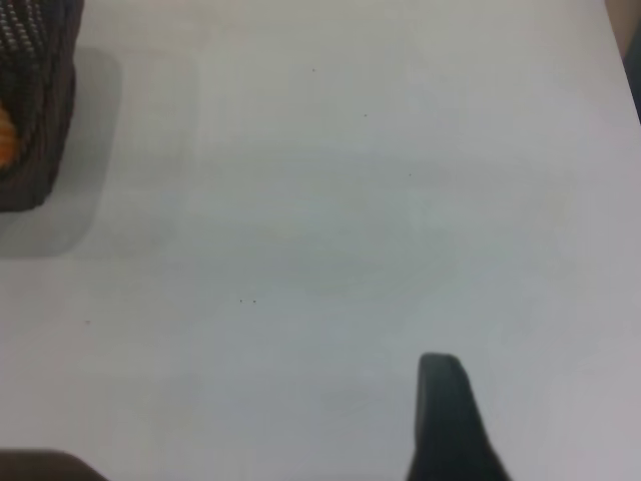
Q: Distance, the surface at (x=443, y=415) to the surface at (x=566, y=147) (cm)? Reply in plain English.
A: Roughly 48.1 centimeters in a straight line.
Q: From where this photo was taken, how far away is the surface at (x=598, y=342) (cm)? Reply in plain English.
A: The surface at (x=598, y=342) sits about 44.9 centimeters away.
Q: Give me the direct distance from the surface at (x=375, y=440) to the surface at (x=221, y=249). Use cm. Reply in plain English.
A: I get 17.9 centimeters.
Q: Between the surface at (x=443, y=415) and the surface at (x=221, y=249), which is further from where the shot was taken? Reply in plain English.
A: The surface at (x=221, y=249) is farther.
Q: Work out how far the surface at (x=544, y=15) is from the camera's viewpoint. Use cm. Reply in plain English.
A: Its depth is about 59.2 centimeters.
